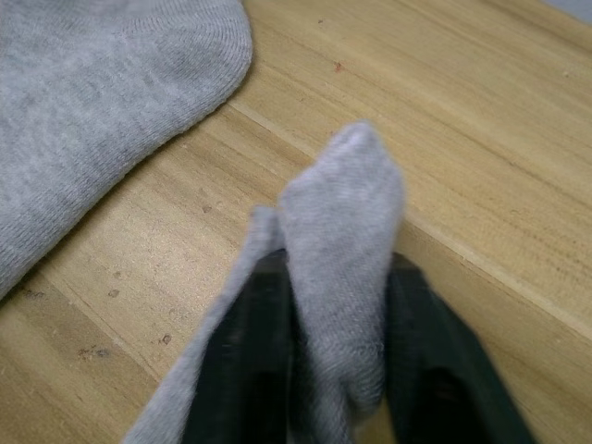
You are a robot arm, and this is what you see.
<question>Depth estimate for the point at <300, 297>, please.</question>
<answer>2.9 inches</answer>
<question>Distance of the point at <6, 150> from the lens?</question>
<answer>5.0 inches</answer>
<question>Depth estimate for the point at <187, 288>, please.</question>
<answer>4.8 inches</answer>
